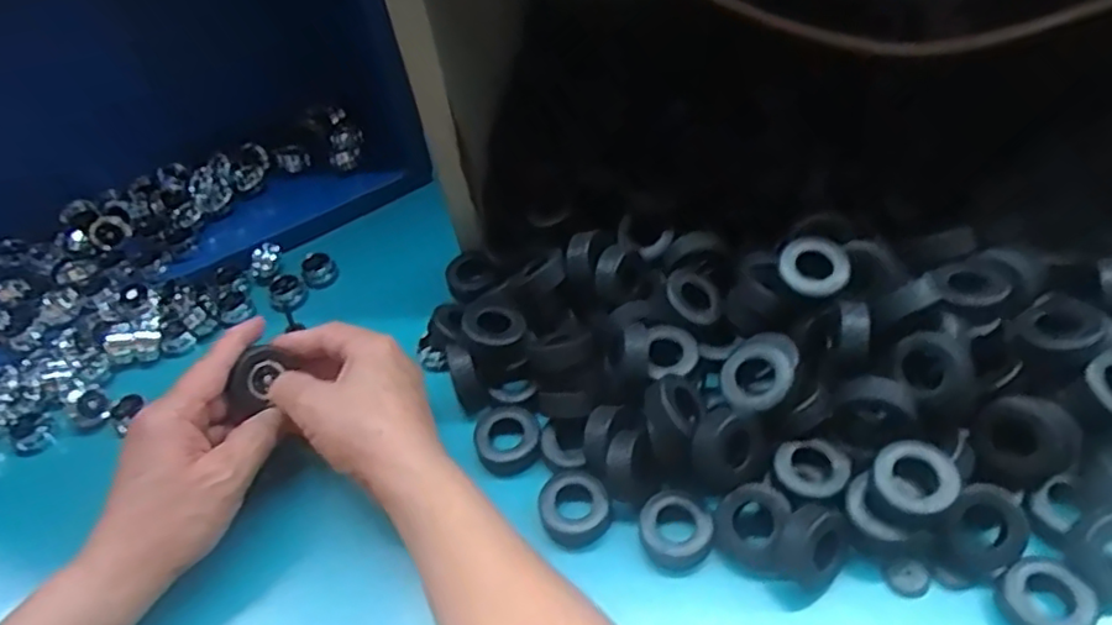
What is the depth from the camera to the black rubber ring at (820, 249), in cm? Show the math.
Edges: (777, 267), (851, 267)
Physical span across the view ≈ 4.0 cm
Span in the image = 851 − 777 = 74 px
Focal length ≈ 740 px
Depth = focal length × physical span ÷ span in the image = 740 × 4.0 ÷ 74 = 40.0 cm
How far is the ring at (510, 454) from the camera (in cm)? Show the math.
Edges: (507, 406), (507, 477)
Physical span across the view ≈ 4.1 cm
Span in the image = 477 − 406 = 71 px
Depth = focal length × physical span ÷ span in the image = 740 × 4.1 ÷ 71 = 42.7 cm
